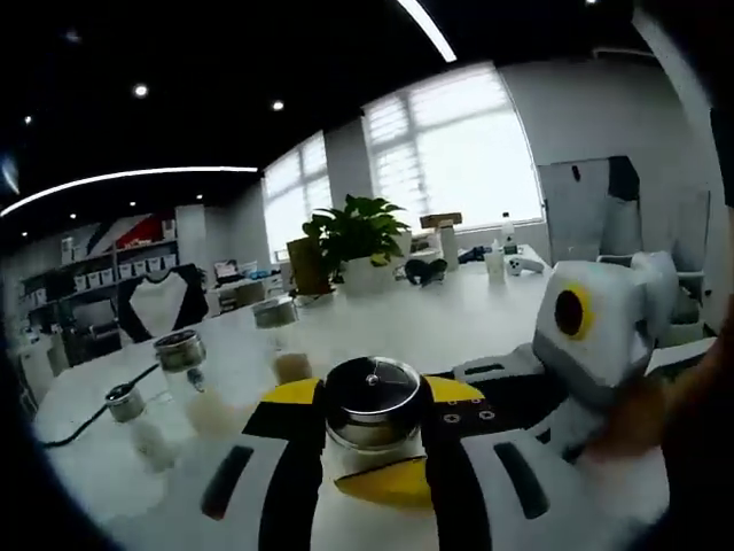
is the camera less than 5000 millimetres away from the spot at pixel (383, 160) Yep
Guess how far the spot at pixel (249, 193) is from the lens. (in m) Approximately 4.129 metres
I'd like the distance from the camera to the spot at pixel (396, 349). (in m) Approximately 0.368 metres
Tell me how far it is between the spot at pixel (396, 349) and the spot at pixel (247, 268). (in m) Approximately 3.428 metres
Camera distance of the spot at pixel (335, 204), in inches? Approximately 116.3 inches
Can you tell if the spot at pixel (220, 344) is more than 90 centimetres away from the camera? Nope
